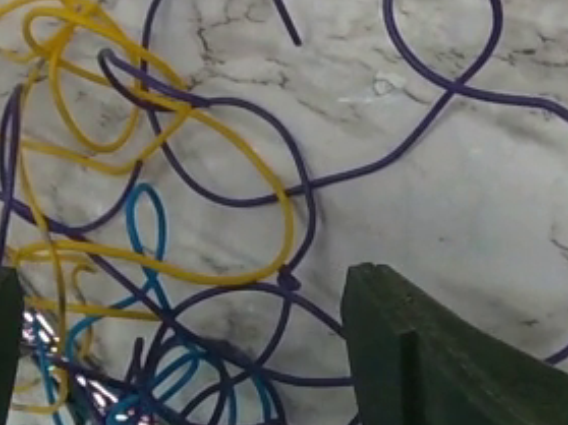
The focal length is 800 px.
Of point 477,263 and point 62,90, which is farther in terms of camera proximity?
point 62,90

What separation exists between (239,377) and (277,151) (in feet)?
0.19

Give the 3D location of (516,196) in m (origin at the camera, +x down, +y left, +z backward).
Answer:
(-0.004, -0.051, -0.182)

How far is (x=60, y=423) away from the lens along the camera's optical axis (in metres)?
0.22

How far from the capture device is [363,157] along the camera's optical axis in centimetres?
19.1

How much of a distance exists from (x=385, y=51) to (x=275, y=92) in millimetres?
28

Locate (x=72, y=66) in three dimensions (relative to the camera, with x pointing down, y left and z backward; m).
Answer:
(-0.040, 0.058, -0.212)

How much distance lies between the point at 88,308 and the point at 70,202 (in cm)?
2.9

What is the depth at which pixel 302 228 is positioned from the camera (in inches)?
7.75

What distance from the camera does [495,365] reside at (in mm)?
97

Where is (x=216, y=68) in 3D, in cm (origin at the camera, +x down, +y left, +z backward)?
(-3.7, 1.7, -20.1)

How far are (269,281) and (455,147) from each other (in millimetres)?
55

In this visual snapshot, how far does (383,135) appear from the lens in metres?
0.19

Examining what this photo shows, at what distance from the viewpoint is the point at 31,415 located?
0.734 ft

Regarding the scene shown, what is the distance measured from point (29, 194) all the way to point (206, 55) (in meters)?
0.06

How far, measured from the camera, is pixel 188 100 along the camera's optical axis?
20.2cm

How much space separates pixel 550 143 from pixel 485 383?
0.10 meters

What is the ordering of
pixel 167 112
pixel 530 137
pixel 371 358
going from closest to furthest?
pixel 371 358 < pixel 530 137 < pixel 167 112

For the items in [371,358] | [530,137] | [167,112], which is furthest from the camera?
[167,112]

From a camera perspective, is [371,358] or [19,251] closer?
[371,358]

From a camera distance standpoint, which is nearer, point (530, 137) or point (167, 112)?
point (530, 137)

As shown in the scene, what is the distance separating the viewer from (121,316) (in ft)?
0.69

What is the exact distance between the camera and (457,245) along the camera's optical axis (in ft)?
0.61
